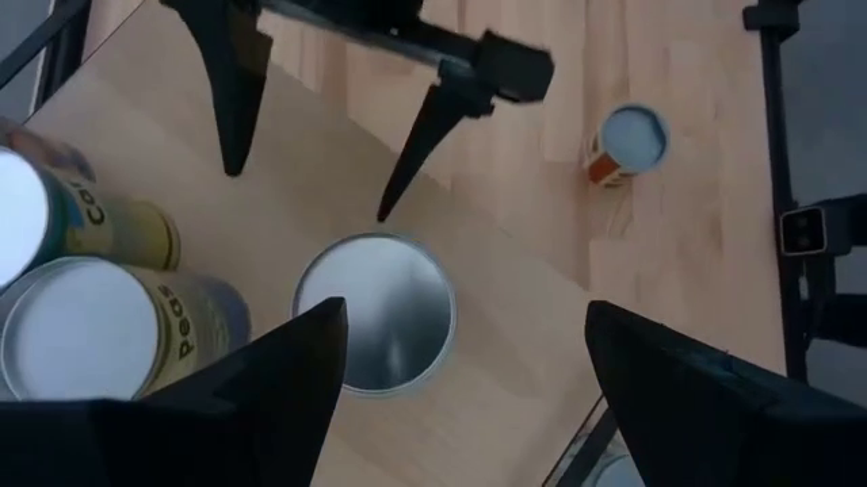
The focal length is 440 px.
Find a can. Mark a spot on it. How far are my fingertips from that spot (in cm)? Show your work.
Where the fingertips would meet: pixel (477, 324), depth ≈ 11.0 cm
Can: pixel (625, 149), depth ≈ 39.9 cm
Forward = object depth − fingertip depth = 39.9 − 11.0 = 28.9 cm
Right of the fingertips ≈ 16.2 cm
Down from the fingertips ≈ -10.9 cm
Total distance = √(forward² + right² + down²) = √(28.9² + 16.2² + (-10.9)²) = 34.9 cm
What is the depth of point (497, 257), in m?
0.28
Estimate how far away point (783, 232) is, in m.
0.43
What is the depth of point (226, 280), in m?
0.27
